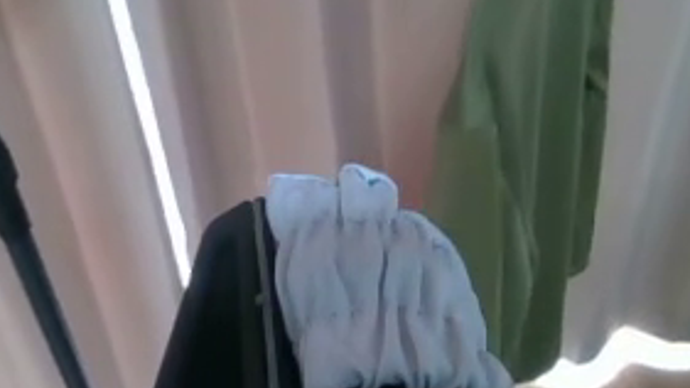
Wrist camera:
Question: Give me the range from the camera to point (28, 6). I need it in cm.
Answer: 63.8cm

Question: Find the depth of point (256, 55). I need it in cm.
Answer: 72.7cm

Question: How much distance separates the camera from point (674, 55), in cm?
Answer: 84.7cm

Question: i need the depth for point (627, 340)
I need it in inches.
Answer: 46.2in

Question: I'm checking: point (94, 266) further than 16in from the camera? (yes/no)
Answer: Yes

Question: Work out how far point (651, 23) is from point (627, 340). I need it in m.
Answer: 0.526m

